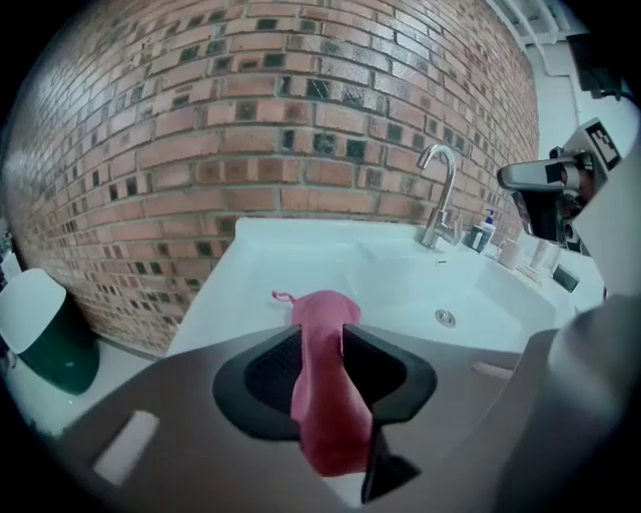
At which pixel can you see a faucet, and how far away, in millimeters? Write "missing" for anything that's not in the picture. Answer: (434, 228), 359 millimeters
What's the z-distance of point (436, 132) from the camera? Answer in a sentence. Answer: The distance from the camera to point (436, 132) comes out to 296 millimeters.
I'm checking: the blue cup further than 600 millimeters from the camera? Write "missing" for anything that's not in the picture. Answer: missing
